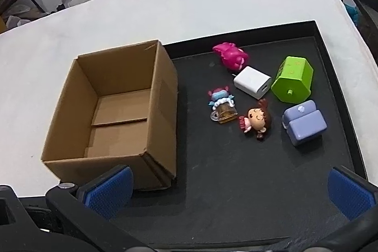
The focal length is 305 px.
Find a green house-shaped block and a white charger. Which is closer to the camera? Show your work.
Green house-shaped block: at (293, 78), depth ~ 40.5 cm
White charger: at (252, 82), depth ~ 45.6 cm
Compare the depths: 40.5 < 45.6
Answer: green house-shaped block
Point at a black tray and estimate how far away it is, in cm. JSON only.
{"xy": [245, 192], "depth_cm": 36.7}
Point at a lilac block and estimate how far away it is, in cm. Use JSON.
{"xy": [304, 123], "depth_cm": 36.9}
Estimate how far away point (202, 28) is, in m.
0.616
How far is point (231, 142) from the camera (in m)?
0.420
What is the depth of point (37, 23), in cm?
85.5
